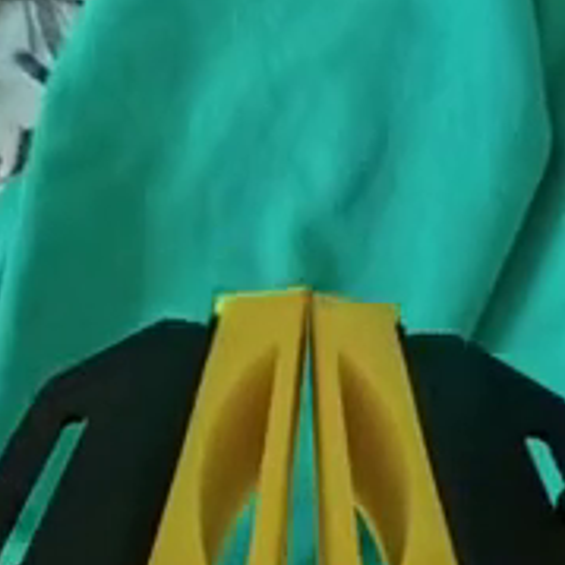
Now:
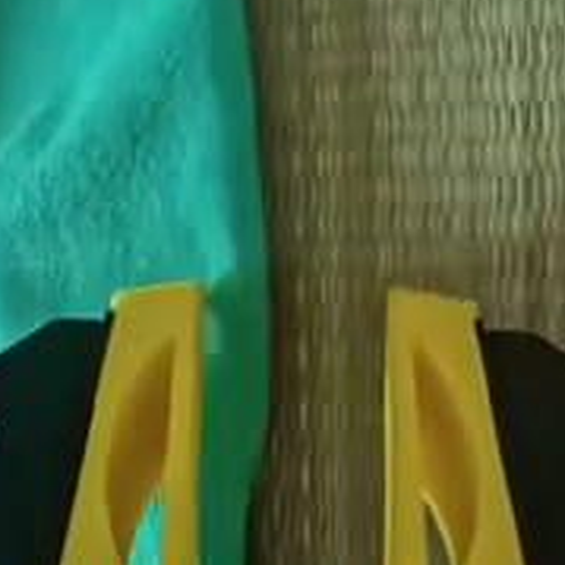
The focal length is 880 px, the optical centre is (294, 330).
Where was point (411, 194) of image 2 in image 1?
out of view
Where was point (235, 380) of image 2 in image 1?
out of view
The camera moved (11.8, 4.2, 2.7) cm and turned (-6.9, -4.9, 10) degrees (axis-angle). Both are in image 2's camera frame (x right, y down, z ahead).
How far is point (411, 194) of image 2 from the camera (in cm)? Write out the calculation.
Same point in image 1: out of view, so can't triangulate
Depth: about 18.3 cm
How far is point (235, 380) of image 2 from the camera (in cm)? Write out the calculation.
Same point in image 1: out of view, so can't triangulate
Depth: about 19.3 cm
